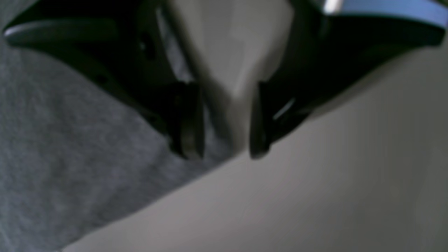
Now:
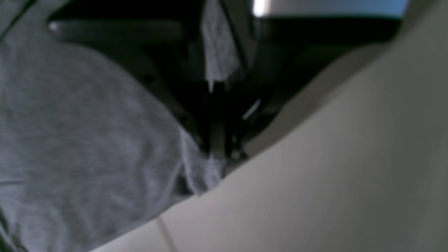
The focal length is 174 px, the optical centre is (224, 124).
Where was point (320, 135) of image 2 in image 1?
[256, 183]
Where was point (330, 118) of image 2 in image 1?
[266, 167]
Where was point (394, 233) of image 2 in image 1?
out of view
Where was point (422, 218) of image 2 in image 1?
out of view
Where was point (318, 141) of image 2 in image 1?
[254, 189]
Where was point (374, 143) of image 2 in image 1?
[303, 197]
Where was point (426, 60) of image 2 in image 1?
[363, 125]
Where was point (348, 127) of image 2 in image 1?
[281, 178]
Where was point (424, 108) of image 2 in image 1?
[354, 171]
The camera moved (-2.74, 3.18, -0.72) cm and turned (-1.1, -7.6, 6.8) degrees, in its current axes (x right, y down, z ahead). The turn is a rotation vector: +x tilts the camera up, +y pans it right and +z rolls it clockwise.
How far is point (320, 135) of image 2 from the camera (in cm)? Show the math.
Match in image 1: (256, 183)
Lens distortion: too large to triangulate
Depth ~ 14.8 cm
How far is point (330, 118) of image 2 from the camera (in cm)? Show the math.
Match in image 1: (266, 167)
Lens distortion: too large to triangulate
Depth ~ 14.5 cm
